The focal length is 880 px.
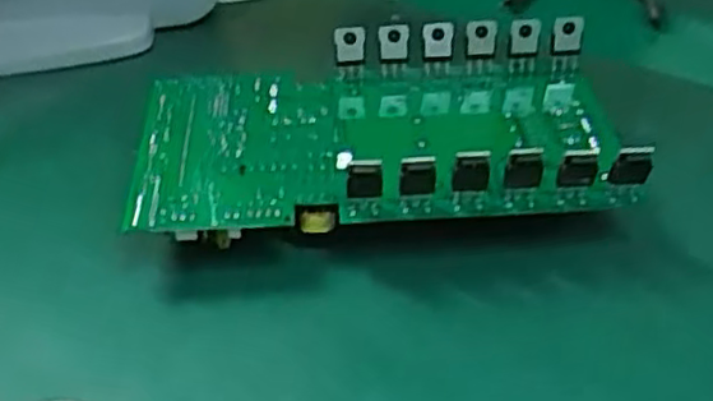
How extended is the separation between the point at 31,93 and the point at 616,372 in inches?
15.74

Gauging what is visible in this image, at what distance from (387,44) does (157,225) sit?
0.16 m

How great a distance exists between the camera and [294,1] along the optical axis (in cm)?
69.4

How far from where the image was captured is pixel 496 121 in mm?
503

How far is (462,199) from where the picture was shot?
1.265 ft

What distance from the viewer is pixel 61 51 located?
59.6cm

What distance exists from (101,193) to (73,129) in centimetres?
7.8

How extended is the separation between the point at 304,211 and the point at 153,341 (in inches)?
3.57

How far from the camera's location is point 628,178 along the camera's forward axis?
0.39 meters

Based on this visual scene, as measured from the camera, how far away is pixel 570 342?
0.35m

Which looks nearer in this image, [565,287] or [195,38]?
[565,287]

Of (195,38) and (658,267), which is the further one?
(195,38)

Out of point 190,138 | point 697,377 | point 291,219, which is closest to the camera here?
point 697,377

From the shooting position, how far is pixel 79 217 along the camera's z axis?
447mm

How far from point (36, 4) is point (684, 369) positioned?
46.8 cm

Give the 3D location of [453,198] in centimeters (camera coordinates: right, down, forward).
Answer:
(4.3, -0.1, 38.6)

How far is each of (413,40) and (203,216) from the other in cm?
15.4

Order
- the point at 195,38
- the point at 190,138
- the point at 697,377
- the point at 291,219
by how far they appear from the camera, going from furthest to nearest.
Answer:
the point at 195,38, the point at 190,138, the point at 291,219, the point at 697,377

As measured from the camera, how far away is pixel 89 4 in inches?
23.27

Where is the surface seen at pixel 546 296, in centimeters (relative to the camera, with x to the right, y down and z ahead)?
(8.0, 4.1, 37.2)

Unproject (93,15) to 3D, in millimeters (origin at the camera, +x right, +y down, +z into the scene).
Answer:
(-179, -125, 596)

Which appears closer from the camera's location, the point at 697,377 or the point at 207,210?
the point at 697,377

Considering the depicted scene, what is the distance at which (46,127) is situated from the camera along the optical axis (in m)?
0.53
